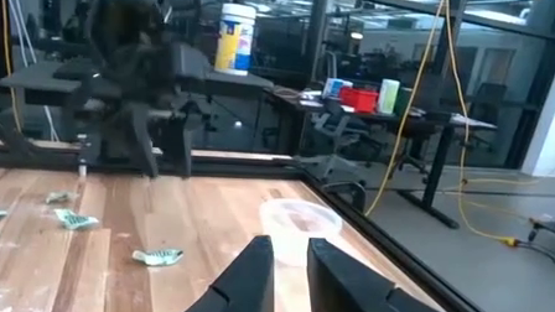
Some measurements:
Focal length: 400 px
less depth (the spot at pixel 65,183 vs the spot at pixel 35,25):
The spot at pixel 65,183.
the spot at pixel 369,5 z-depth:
3.87 m.
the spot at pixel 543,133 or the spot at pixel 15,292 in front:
The spot at pixel 15,292.
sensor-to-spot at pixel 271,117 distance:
3.29 m.
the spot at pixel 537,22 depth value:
4.41 m.
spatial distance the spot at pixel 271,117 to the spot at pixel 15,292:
2.97 m.
